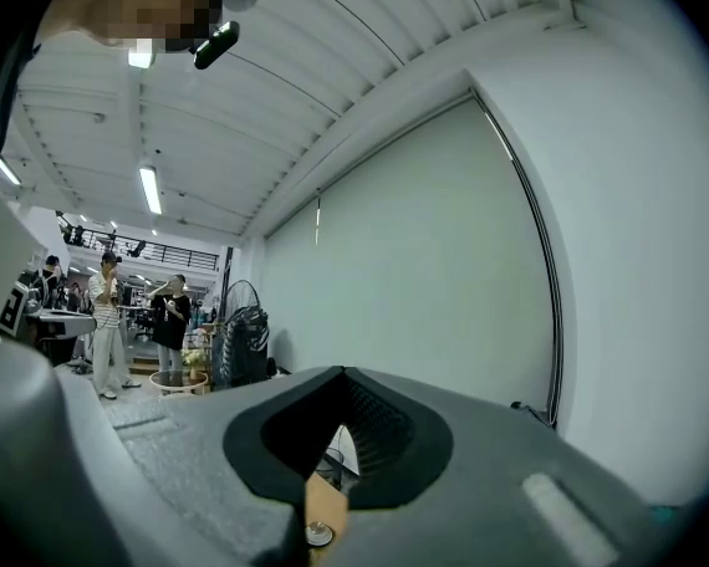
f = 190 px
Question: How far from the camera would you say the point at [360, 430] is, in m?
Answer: About 0.087 meters

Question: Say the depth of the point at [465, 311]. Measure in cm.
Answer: About 87.1 centimeters

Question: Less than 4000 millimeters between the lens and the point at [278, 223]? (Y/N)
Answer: Y

